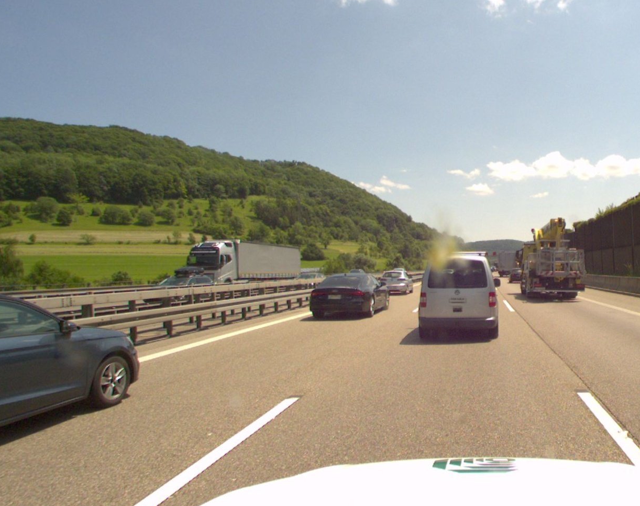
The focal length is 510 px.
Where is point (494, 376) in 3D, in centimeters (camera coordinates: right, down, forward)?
(241, 172, 675)

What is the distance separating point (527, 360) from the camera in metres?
7.64

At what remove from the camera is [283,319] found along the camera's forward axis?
54.6 feet

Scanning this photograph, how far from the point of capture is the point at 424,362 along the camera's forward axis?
8089 mm

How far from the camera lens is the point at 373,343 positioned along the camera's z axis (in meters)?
10.4

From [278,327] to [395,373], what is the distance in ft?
24.1

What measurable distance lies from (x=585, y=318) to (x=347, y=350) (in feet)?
25.3

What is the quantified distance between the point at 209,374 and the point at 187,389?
970 millimetres

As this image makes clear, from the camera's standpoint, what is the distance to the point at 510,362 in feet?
24.9

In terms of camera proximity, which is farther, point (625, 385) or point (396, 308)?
point (396, 308)

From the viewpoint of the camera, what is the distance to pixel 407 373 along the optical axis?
7263 millimetres

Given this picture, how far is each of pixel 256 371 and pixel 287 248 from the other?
145ft

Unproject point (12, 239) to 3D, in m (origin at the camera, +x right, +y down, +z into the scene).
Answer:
(-39.46, -1.68, 83.70)

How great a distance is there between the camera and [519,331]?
1098cm

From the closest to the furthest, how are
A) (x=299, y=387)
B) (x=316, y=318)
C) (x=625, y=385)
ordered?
(x=625, y=385), (x=299, y=387), (x=316, y=318)

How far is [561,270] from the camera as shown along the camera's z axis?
20.9 meters

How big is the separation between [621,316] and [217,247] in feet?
109

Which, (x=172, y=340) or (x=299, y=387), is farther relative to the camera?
(x=172, y=340)

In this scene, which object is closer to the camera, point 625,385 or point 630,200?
point 625,385

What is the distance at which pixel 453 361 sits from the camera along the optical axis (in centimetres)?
793

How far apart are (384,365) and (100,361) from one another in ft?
12.2

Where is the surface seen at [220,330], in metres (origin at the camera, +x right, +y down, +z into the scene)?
(-2.38, 2.00, 14.34)

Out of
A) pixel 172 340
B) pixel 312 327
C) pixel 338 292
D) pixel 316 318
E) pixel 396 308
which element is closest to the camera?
pixel 172 340
